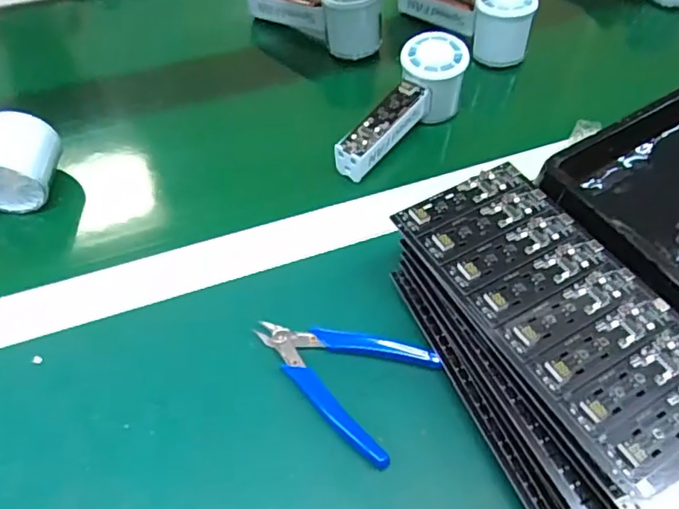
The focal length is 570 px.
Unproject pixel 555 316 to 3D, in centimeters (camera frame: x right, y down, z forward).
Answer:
(12.2, 3.5, 32.3)

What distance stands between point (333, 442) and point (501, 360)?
0.359 ft

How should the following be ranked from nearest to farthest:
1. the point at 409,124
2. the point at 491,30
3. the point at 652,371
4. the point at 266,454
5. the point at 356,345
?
the point at 652,371
the point at 266,454
the point at 356,345
the point at 409,124
the point at 491,30

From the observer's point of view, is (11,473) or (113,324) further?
(113,324)

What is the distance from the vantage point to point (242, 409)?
0.351 meters

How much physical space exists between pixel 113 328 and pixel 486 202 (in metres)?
0.265

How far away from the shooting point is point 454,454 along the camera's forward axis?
33.4 cm

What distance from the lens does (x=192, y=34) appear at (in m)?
1.215

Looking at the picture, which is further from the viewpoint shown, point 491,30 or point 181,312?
point 491,30

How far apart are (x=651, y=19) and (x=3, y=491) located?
2.528 ft

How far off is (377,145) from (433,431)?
234 millimetres

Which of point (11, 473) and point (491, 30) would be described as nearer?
point (11, 473)

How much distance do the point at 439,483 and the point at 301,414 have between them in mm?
89

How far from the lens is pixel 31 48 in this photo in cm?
108.1

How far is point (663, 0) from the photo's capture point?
654 mm

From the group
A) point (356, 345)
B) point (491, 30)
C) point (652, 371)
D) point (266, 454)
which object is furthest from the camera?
point (491, 30)

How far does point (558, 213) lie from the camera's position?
37.1 cm

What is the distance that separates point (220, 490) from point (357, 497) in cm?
7.8

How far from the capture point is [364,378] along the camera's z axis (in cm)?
36.3

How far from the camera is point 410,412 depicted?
350mm

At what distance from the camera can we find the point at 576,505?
0.282 metres

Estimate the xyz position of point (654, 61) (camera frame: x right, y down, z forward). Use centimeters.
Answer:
(37.8, -23.2, 68.9)

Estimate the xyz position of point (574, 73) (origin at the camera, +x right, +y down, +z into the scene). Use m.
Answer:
(0.306, -0.235, 0.745)
